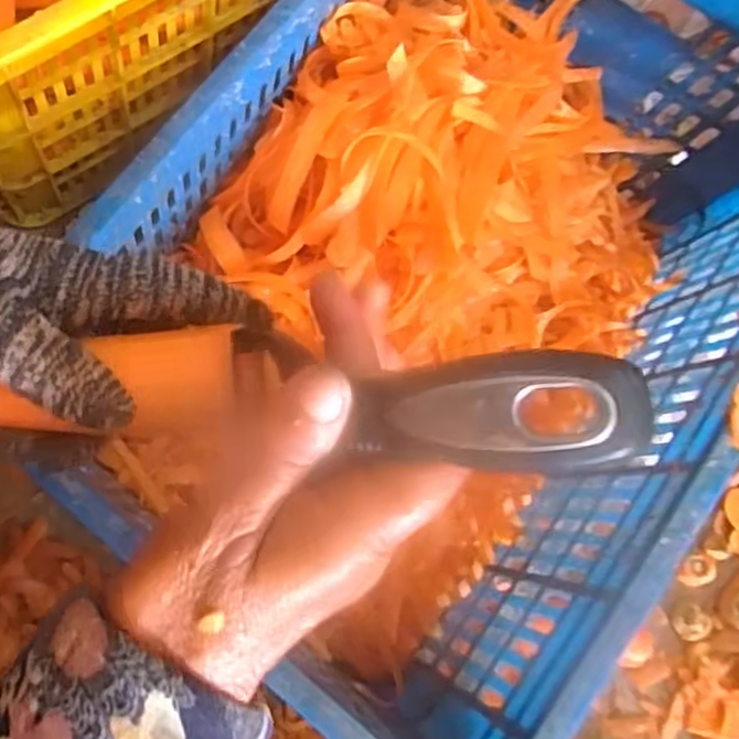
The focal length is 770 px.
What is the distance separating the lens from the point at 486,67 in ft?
1.796

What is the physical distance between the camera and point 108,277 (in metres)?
0.262

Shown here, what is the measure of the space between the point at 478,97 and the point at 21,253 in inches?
14.24

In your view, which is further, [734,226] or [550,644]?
[734,226]

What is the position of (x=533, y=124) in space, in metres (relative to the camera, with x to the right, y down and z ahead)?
(0.106, -0.175, 0.555)

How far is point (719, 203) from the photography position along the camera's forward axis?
0.658 meters

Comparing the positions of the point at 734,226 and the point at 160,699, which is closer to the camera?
the point at 160,699

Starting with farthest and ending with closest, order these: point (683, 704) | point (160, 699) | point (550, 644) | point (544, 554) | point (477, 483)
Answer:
point (683, 704), point (477, 483), point (544, 554), point (550, 644), point (160, 699)

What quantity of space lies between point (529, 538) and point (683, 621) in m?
0.229

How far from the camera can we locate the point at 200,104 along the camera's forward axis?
42.0cm

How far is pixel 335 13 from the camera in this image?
50.6cm

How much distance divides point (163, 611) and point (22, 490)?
47.6cm

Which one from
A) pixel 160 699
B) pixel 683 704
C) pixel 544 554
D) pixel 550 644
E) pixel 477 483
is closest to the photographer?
pixel 160 699

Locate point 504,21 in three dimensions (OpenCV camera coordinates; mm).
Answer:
(91, -254, 558)

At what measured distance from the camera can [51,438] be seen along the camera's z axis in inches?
10.72

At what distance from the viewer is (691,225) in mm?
689

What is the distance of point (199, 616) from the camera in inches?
8.64

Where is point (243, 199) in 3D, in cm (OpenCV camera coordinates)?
(-9.6, -12.6, 54.0)

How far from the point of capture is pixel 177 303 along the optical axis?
0.909 ft

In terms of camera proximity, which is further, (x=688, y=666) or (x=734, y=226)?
(x=688, y=666)

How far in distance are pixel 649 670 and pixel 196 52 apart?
614 mm

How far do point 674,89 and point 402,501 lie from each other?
49.4 centimetres

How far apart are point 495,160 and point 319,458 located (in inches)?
14.35
